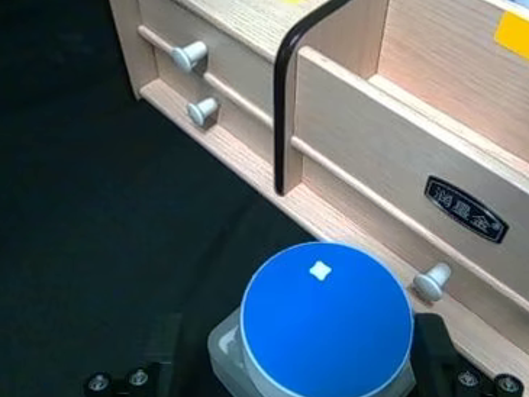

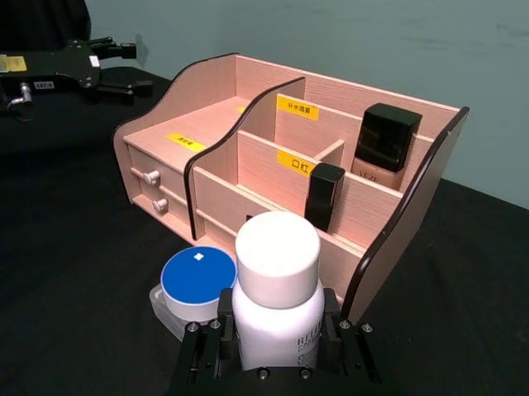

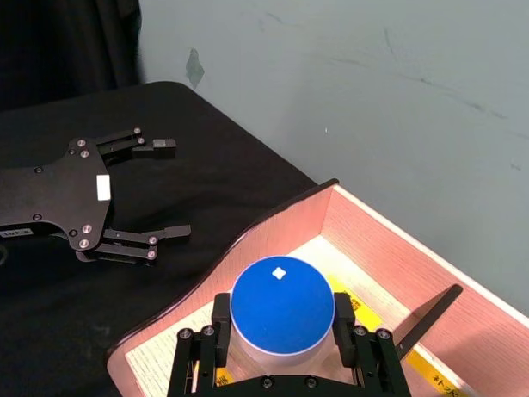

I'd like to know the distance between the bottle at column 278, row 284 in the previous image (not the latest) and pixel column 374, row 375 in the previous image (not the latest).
49 millimeters.
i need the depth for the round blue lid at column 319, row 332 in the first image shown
177 millimeters.
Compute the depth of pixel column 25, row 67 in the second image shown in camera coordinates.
337 millimeters.
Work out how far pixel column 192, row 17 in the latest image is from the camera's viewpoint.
587 millimeters.
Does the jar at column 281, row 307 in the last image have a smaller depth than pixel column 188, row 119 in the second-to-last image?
Yes.
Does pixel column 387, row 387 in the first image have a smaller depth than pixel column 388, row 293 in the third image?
Yes.
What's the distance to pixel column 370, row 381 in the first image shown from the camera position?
167 millimeters.
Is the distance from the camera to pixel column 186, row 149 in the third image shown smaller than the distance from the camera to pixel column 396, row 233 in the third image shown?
No.
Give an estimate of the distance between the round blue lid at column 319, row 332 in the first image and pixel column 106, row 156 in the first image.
163 millimeters.
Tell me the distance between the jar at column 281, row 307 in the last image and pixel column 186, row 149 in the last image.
415 millimeters.
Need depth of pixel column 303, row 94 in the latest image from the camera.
448 millimeters.
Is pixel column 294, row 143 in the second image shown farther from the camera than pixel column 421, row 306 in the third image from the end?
Yes.
